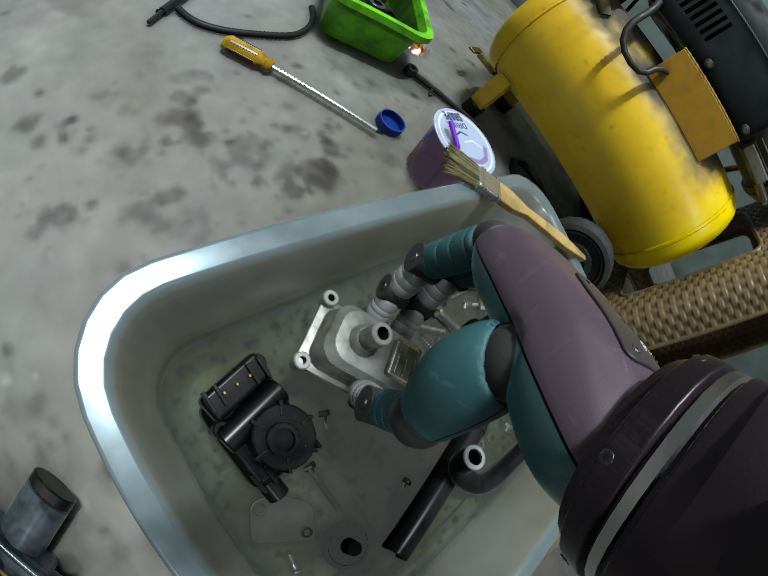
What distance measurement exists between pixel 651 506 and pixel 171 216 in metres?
0.281

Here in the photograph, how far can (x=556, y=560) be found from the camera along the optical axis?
0.330m

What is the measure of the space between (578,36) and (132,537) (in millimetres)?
601

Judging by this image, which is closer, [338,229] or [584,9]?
[338,229]

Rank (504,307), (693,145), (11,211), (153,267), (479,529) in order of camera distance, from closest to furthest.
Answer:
(504,307)
(153,267)
(11,211)
(479,529)
(693,145)

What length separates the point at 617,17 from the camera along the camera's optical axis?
31.3cm

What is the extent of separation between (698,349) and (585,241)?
1.435 ft

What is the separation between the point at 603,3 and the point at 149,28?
0.495 meters

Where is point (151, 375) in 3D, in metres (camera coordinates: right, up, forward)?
(-0.115, -0.043, 0.159)

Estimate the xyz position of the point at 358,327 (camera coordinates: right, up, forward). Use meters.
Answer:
(-0.012, -0.019, 0.181)

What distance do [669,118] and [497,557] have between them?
473 millimetres

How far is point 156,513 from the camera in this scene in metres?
0.105

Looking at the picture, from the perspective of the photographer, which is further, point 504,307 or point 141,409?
point 141,409

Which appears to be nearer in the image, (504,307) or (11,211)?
(504,307)

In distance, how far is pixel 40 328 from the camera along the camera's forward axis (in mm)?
160

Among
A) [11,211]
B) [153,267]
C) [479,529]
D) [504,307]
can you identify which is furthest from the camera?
[479,529]

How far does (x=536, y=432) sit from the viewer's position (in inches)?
2.94

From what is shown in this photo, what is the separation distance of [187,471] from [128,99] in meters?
0.279

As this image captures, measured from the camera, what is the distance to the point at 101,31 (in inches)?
8.89

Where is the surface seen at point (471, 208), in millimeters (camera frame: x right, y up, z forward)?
(70, 64, 293)

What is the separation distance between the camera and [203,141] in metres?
0.262

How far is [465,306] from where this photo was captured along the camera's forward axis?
32.0 cm

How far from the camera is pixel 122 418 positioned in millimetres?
113
